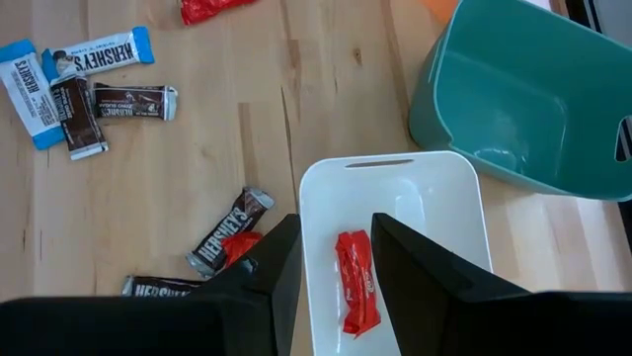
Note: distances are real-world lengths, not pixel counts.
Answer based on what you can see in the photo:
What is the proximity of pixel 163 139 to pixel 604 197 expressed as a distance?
38.6 cm

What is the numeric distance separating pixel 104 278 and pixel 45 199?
8.4 cm

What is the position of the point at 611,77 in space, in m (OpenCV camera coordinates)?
(0.289, -0.095, 0.309)

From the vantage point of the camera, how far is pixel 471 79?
0.347 metres

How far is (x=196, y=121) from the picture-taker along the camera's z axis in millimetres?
299

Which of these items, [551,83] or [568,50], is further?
[551,83]

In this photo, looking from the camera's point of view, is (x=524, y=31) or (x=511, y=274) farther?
(x=511, y=274)

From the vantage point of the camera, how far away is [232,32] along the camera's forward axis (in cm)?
31.8

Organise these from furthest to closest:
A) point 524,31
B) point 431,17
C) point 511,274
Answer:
point 431,17, point 511,274, point 524,31

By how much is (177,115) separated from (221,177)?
0.235 feet

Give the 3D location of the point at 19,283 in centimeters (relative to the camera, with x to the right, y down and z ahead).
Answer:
(-23.8, 8.7, 25.7)

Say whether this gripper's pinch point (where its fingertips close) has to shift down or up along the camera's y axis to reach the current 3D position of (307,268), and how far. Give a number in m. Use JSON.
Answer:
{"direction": "down", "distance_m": 0.061}

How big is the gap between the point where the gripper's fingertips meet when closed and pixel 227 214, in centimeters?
19.4

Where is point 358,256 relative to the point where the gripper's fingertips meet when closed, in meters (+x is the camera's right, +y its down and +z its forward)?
(0.029, 0.052, 0.173)

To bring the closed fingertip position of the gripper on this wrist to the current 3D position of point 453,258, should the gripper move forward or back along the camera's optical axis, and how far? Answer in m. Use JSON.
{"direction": "back", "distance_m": 0.036}

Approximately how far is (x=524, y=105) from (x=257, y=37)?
0.298 m

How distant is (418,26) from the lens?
35.2 cm

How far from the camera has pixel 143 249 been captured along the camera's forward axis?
275mm

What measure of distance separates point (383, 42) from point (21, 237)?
37.9 centimetres

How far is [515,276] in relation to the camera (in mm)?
323

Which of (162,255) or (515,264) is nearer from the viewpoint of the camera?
(162,255)

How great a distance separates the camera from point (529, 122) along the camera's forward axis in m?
0.350

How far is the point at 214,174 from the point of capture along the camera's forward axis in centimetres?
29.4

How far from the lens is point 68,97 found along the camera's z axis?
27.4 cm

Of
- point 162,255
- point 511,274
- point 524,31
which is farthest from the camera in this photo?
point 511,274

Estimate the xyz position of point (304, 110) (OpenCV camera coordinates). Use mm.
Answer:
(-9, -64, 317)

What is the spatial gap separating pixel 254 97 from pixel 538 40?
278 mm
